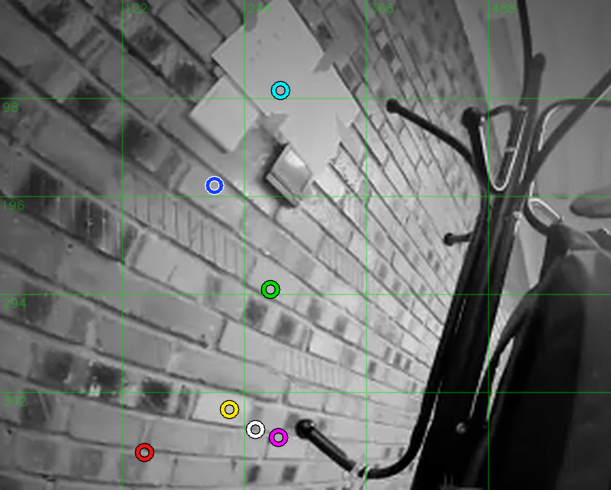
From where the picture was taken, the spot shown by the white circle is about 58.3 centimetres away.
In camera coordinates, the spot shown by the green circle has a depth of 62.3 centimetres.
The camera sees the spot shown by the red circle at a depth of 44.7 centimetres.
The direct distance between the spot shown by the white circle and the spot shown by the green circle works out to 27.0 centimetres.
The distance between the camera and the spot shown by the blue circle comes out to 55.4 centimetres.
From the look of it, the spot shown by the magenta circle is 61.8 centimetres from the camera.
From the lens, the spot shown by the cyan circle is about 62.6 centimetres away.
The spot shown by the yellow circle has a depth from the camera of 55.3 centimetres.
